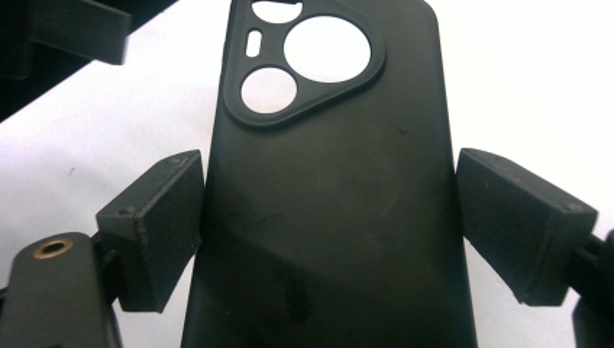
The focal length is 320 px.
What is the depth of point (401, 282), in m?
0.085
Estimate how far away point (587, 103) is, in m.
0.207
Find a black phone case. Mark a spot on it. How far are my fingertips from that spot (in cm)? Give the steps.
Where the fingertips would meet: at (331, 198), depth ≈ 11.2 cm
Black phone case: at (330, 267), depth ≈ 8.7 cm
Ahead = object depth − fingertip depth = 8.7 − 11.2 = -2.5 cm
Right of the fingertips ≈ -0.2 cm
Down from the fingertips ≈ 1.7 cm
Straight-line distance = √(ahead² + right² + down²) = √((-2.5)² + (-0.2)² + 1.7²) = 3.0 cm
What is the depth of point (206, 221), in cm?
9.5
